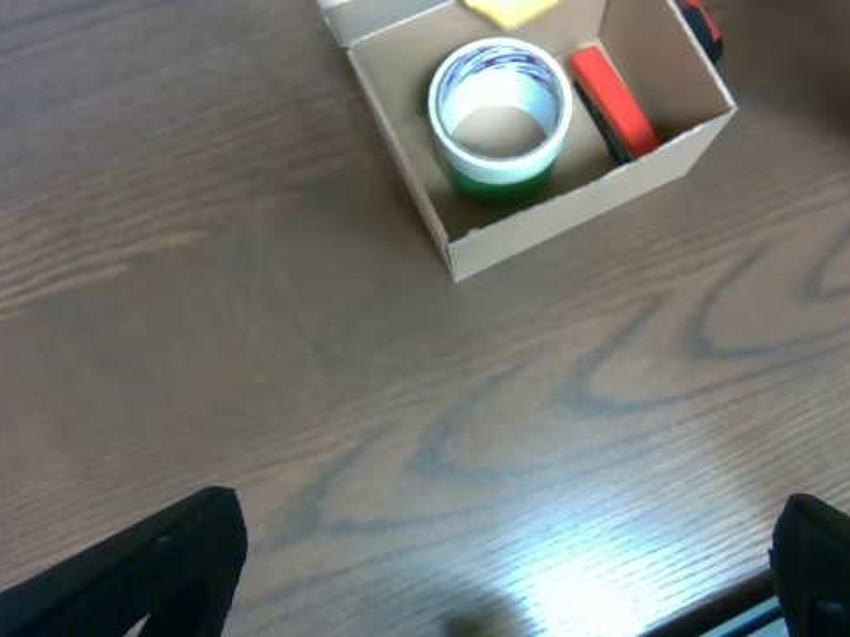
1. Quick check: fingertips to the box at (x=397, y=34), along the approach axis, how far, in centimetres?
31.7 cm.
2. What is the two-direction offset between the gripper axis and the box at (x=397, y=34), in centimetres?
The in-plane displacement from the gripper axis to the box at (x=397, y=34) amounts to 6.5 cm to the left and 7.4 cm up.
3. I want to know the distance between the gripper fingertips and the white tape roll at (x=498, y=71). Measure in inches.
The fingertips are 14.0 in from the white tape roll at (x=498, y=71).
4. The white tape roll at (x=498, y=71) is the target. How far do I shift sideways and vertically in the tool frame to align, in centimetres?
The sideways and vertical offset from the gripper's axis to the white tape roll at (x=498, y=71) is 0.5 cm to the left and 5.2 cm up.
